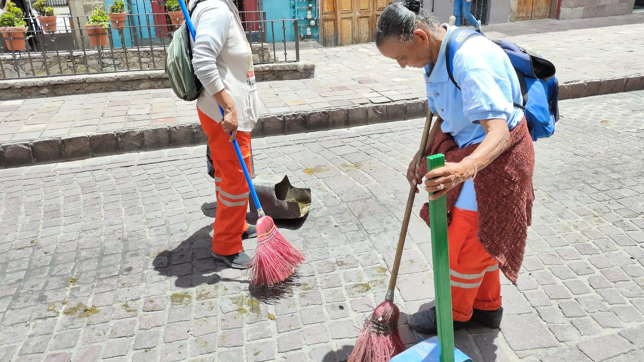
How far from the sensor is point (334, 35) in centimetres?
1126

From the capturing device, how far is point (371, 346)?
2.41 m

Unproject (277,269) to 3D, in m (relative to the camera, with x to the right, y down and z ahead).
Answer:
(-0.29, 0.58, 3.22)

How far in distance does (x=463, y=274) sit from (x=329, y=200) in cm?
211

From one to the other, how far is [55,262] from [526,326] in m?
3.24

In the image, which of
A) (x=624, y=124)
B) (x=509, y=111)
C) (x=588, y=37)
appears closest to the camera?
(x=509, y=111)

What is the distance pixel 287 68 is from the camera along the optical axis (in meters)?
8.23

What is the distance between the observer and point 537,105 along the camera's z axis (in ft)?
7.53

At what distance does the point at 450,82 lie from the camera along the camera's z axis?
2.08 metres

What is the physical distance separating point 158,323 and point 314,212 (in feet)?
5.52

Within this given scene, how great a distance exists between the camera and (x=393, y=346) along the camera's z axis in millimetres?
2428

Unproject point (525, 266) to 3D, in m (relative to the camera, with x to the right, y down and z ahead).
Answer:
(1.40, 0.59, 3.35)

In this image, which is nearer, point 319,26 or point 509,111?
point 509,111

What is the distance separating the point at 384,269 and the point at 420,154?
4.07 ft

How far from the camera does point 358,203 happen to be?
433 centimetres

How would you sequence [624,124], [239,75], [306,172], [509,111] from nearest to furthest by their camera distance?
[509,111], [239,75], [306,172], [624,124]

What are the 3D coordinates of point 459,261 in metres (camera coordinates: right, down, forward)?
(0.68, 0.39, 2.39)

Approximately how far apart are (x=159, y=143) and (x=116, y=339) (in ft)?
11.3

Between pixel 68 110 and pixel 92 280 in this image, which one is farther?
pixel 68 110

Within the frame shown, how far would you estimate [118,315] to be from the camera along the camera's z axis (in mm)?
3023

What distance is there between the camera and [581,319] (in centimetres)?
285

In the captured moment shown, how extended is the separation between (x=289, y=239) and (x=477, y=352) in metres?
1.70

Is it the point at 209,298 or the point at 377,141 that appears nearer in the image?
the point at 209,298
